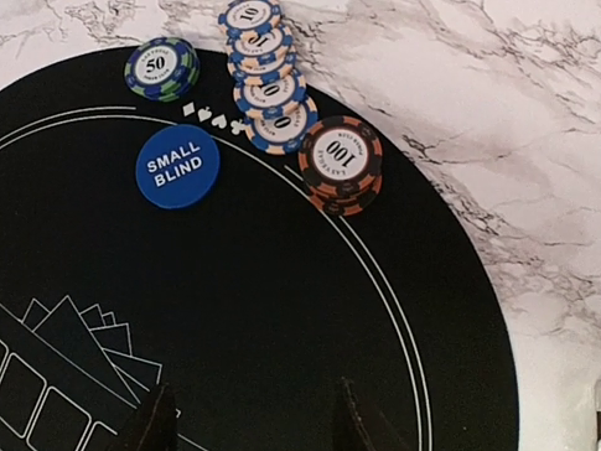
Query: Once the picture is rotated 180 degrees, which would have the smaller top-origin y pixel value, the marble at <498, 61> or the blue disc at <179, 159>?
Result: The blue disc
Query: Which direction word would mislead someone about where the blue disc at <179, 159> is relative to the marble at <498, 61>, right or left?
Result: Right
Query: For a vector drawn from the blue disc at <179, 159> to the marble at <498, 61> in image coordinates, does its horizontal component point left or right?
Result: Right
